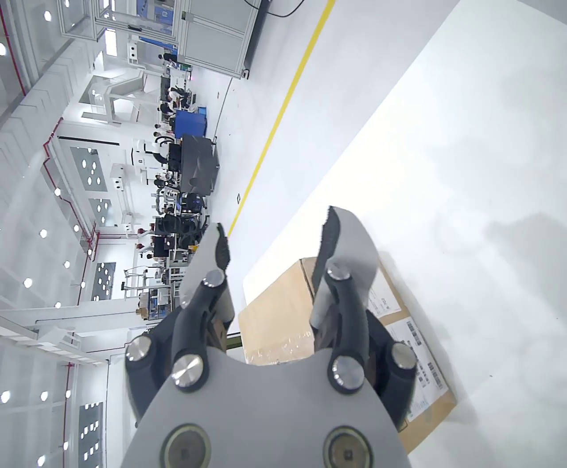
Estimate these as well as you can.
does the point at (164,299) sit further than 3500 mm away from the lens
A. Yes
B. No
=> A
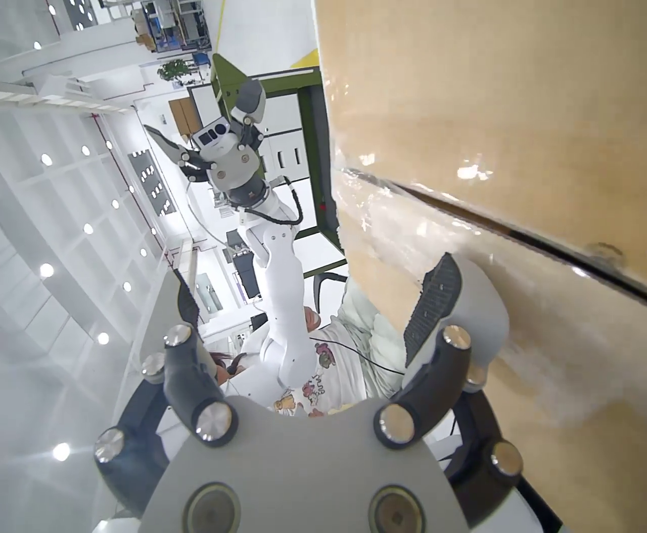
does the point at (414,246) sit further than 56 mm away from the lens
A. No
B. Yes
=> B
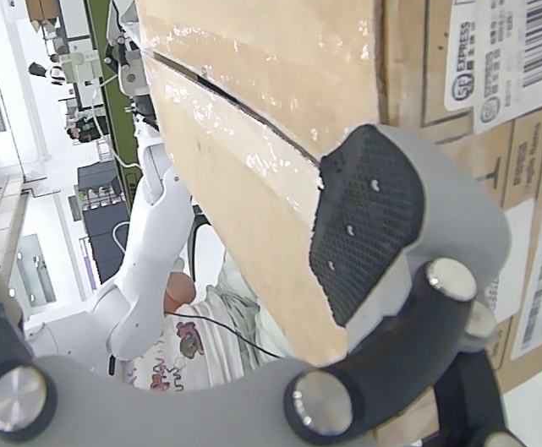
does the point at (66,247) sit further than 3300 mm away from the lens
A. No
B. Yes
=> B
